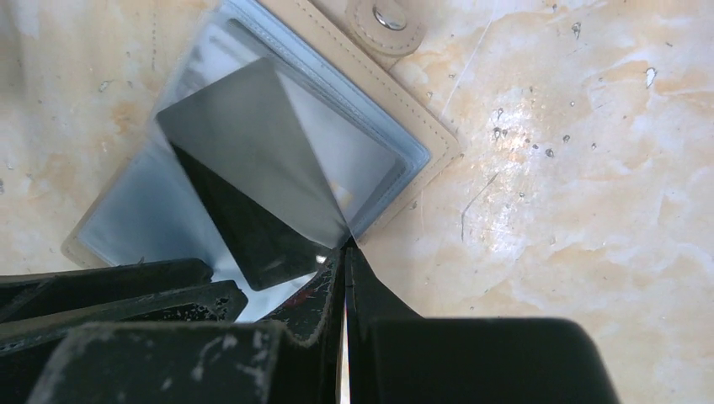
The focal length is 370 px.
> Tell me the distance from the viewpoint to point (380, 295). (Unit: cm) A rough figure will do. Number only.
9
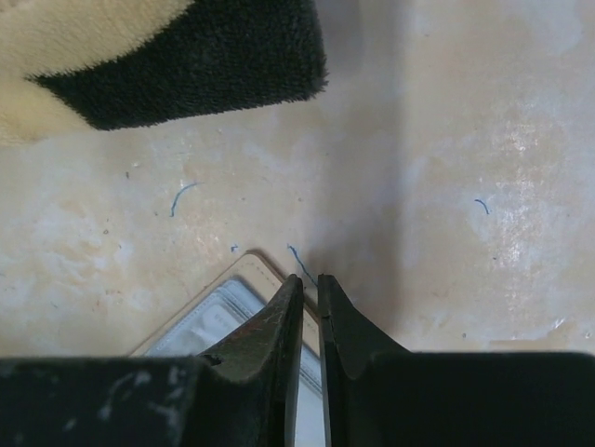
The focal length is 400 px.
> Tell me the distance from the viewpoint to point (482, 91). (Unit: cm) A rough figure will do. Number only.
12
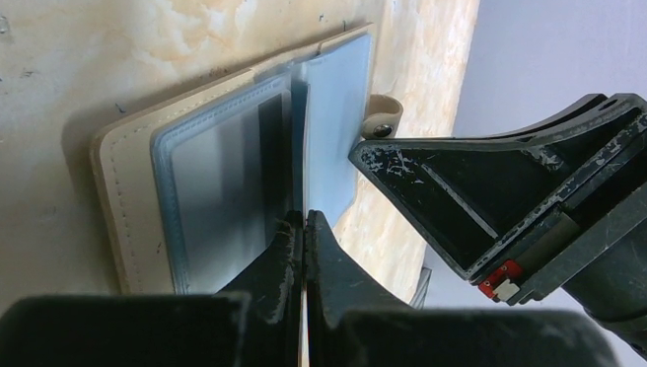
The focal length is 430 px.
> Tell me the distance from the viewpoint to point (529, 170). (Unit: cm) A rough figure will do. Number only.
19
